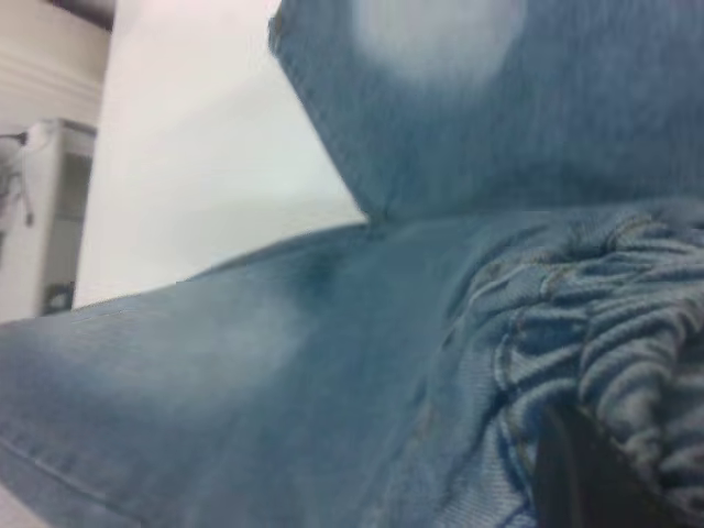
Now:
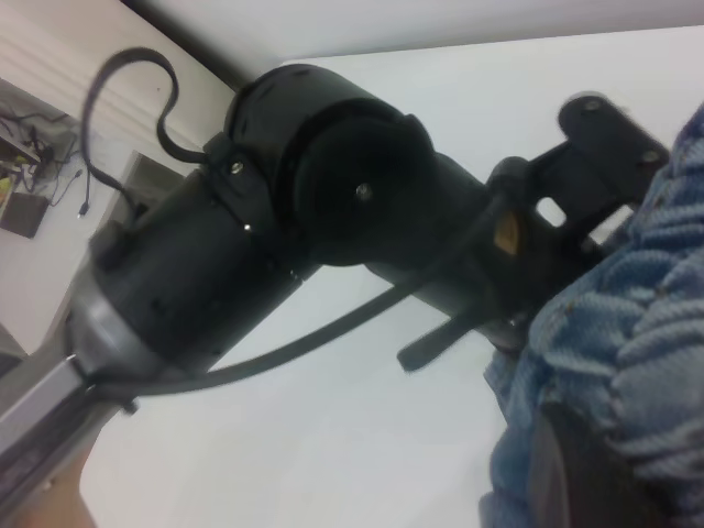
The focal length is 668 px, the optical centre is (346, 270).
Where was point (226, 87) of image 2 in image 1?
[83, 22]
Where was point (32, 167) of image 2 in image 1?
out of view
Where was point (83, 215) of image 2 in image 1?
[29, 224]
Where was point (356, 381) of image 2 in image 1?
[210, 156]
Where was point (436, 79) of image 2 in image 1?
out of view
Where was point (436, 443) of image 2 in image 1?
[265, 156]
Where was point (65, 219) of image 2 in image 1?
[17, 238]
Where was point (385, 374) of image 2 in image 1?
[226, 136]
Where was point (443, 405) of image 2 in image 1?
[263, 125]
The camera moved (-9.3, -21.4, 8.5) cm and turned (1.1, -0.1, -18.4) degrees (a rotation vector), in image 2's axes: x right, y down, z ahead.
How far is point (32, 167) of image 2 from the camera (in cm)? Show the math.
Match in image 1: out of view, so can't triangulate
Estimated depth ≈ 222.3 cm
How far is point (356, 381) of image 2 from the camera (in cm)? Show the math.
Match in image 1: (210, 156)
Lens distortion: small
Without the rotation = (210, 156) rotated by (-1.1, 0.1, 18.4) degrees = (252, 132)
Parallax in y = 132 - 381 = -249 px
Pixels from centre = 132 - 270 = -138 px
Depth = (focal length × move down - pixels from centre × move ahead) / parallax = (668 × (-21.4) - (-138) × 8.5) / (-249) = (-14295.2 - (-1173)) / (-249) = -13122.2 / (-249) = 52.7 cm
